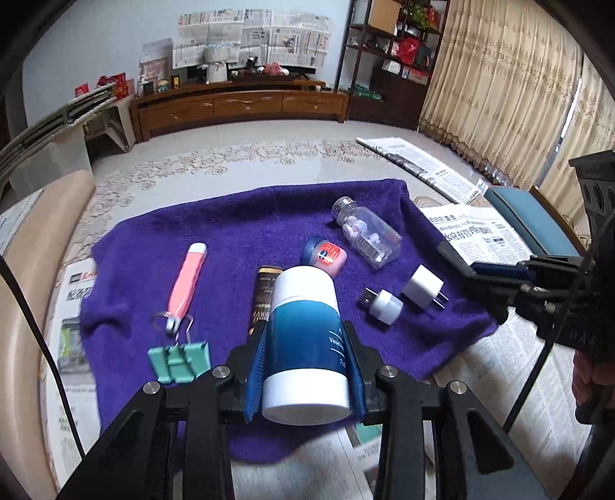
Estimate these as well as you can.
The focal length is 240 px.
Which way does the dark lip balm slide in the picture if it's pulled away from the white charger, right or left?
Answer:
Left
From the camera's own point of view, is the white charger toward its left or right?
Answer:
Right
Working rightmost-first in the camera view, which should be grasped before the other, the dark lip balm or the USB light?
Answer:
The USB light
